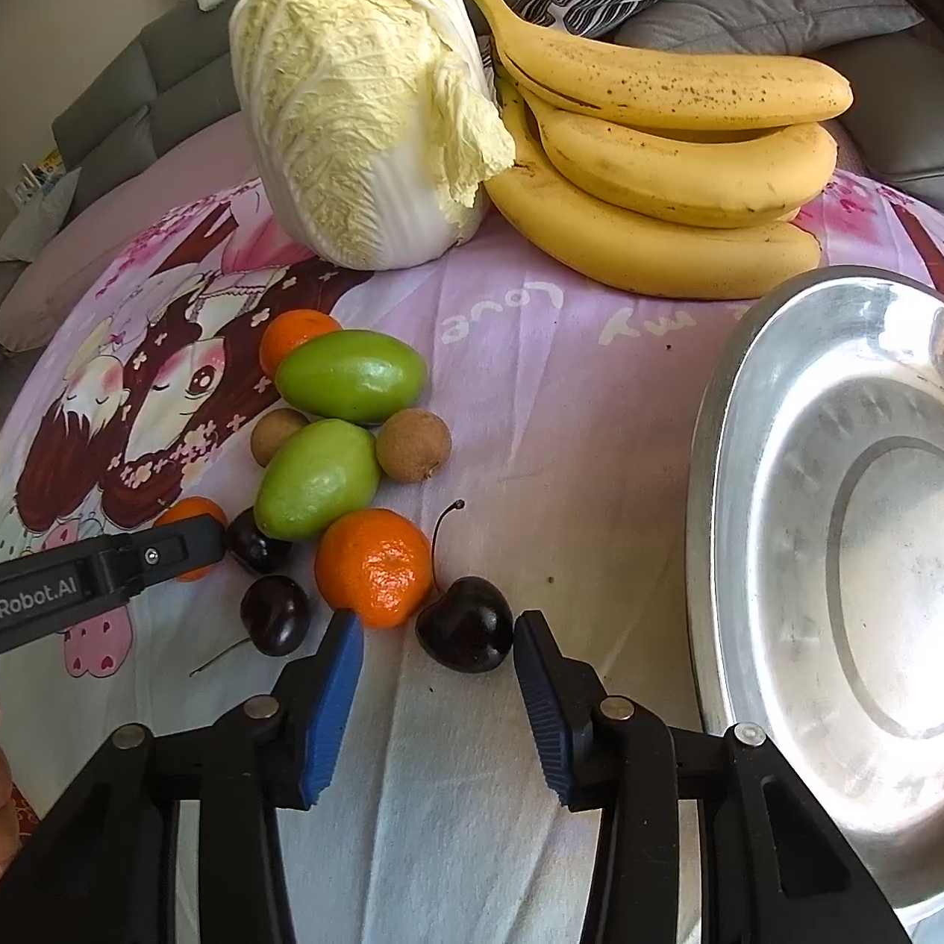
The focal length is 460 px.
Question: Determine the physical width of the dark cherry. No need to be exact.
Answer: 3 centimetres

Question: Please determine how far apart the dark cherry located at (466, 635) and the napa cabbage located at (366, 124) are.
1) 18 centimetres
2) 32 centimetres
Answer: 1

Question: Find the depth of the dark cherry.
1) 12 centimetres
2) 6 centimetres
3) 23 centimetres
Answer: 1

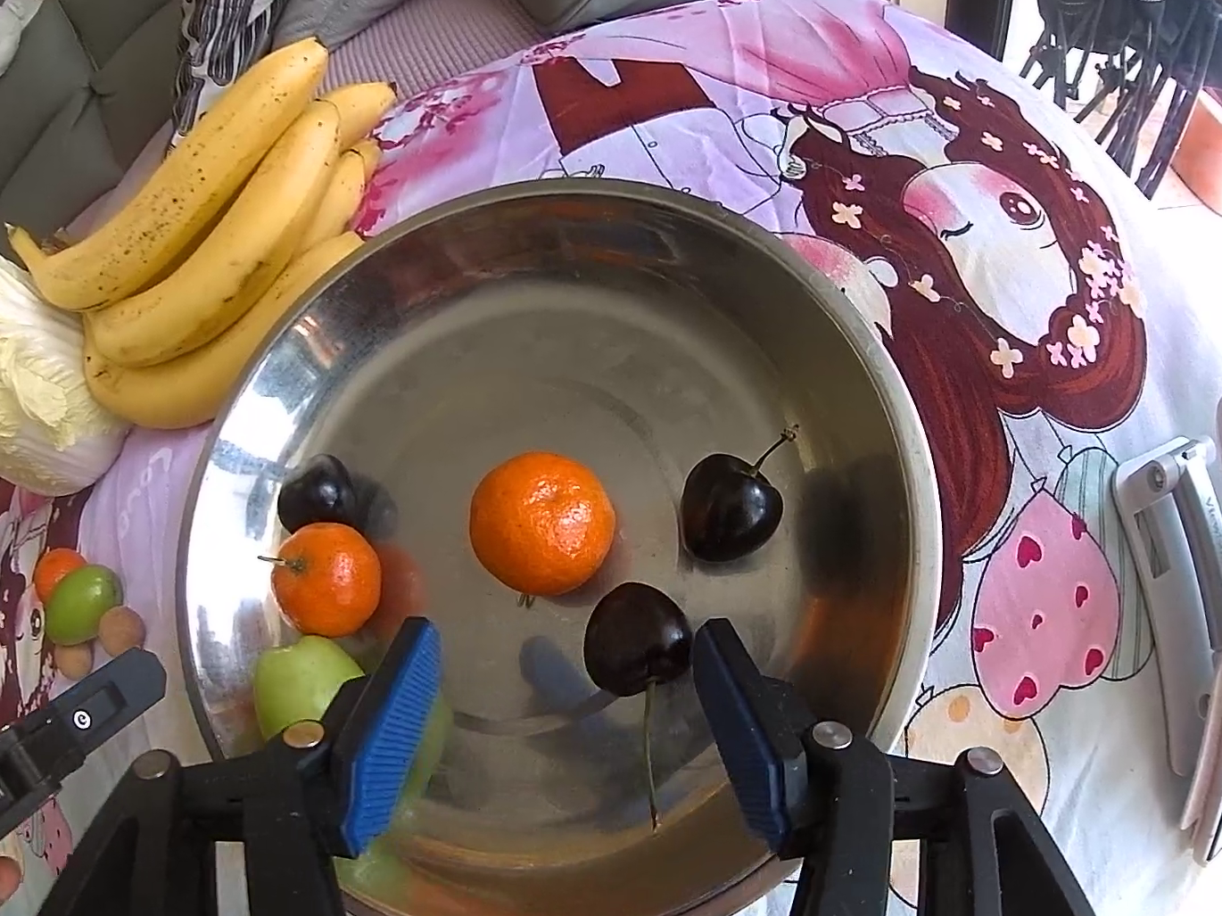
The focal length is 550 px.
Question: Please determine how far apart the green fruit located at (302, 685) and the dark cherry located at (637, 640) are.
1) 2 centimetres
2) 1 centimetre
3) 9 centimetres
4) 4 centimetres
Answer: 3

Question: Find the depth of the dark cherry.
1) 7 centimetres
2) 12 centimetres
3) 3 centimetres
4) 4 centimetres
Answer: 2

